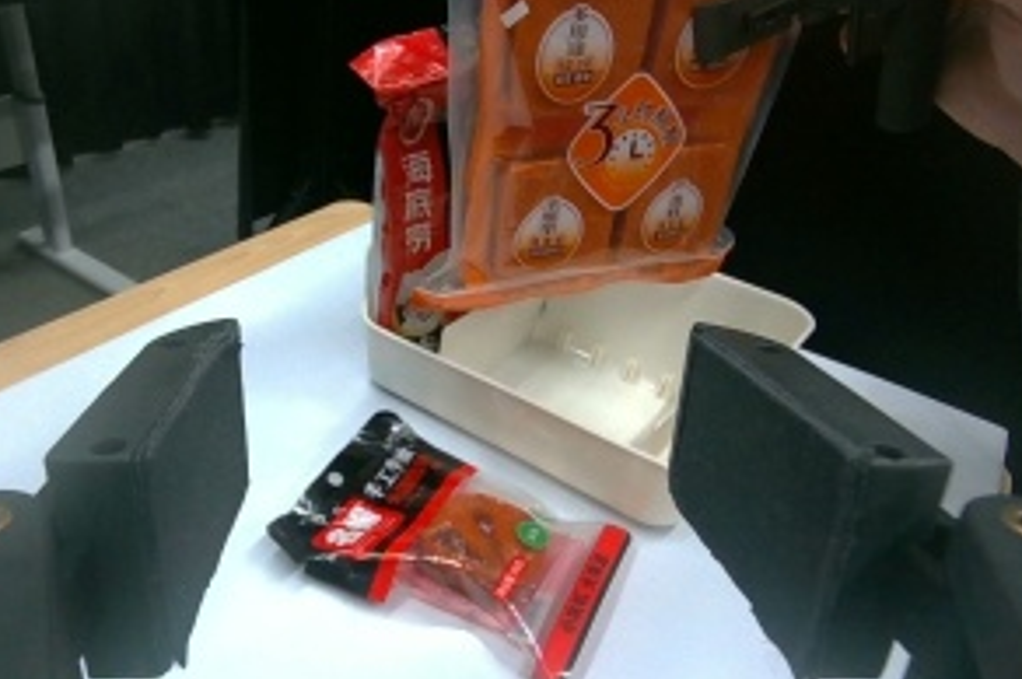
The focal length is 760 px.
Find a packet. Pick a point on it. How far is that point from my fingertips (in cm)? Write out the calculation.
Where the fingertips would meet: at (449, 377), depth ≈ 10.8 cm
Packet: at (404, 523), depth ≈ 37.8 cm
Forward = object depth - fingertip depth = 37.8 - 10.8 = 27.0 cm
Right of the fingertips ≈ -1.0 cm
Down from the fingertips ≈ 6.0 cm
Straight-line distance = sqrt(forward^2 + right^2 + down^2) = sqrt(27.0^2 + (-1.0)^2 + 6.0^2) = 27.7 cm
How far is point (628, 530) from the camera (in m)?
0.408
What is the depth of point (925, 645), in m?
0.069
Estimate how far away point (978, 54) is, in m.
0.345
